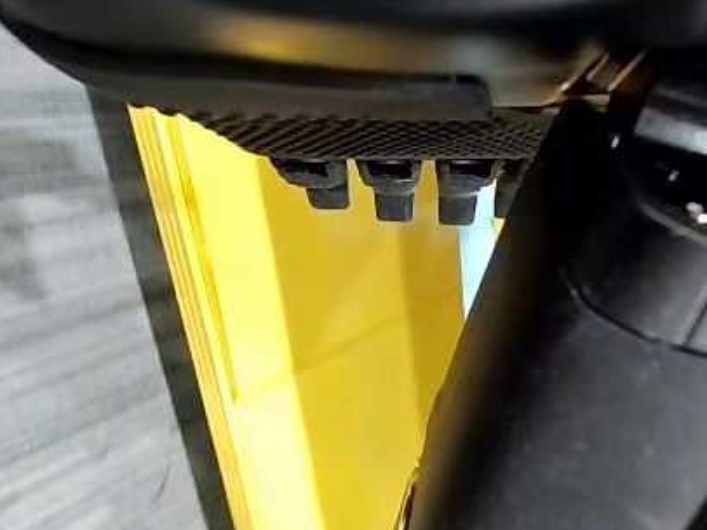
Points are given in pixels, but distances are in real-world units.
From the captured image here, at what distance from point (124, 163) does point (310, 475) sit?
0.43 meters

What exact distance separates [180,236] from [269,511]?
326 millimetres

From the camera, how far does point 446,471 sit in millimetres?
76

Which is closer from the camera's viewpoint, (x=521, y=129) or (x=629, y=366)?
(x=629, y=366)

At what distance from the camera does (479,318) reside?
0.236ft

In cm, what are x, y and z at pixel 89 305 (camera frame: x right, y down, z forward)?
(-29.7, 4.5, 66.6)

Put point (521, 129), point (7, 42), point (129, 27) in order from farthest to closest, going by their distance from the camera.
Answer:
point (7, 42)
point (521, 129)
point (129, 27)

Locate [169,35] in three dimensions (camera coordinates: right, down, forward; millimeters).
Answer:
(-19, -24, 59)

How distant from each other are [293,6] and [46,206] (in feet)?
2.15

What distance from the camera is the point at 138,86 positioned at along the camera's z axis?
0.220ft

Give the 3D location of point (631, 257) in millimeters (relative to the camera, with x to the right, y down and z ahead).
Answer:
(31, -1, 55)

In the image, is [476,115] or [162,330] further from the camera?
[162,330]

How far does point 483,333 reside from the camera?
0.07 meters

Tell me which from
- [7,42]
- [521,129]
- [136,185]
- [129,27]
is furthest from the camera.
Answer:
[136,185]

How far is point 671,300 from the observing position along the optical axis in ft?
0.18

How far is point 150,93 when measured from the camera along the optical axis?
70 millimetres

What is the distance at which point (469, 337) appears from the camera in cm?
7.4

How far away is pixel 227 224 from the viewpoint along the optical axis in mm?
547

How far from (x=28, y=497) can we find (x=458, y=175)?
68.2cm

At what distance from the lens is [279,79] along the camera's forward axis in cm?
6.4

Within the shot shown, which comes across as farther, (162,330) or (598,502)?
(162,330)

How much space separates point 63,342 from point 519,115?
2.228 feet

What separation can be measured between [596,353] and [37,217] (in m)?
0.67
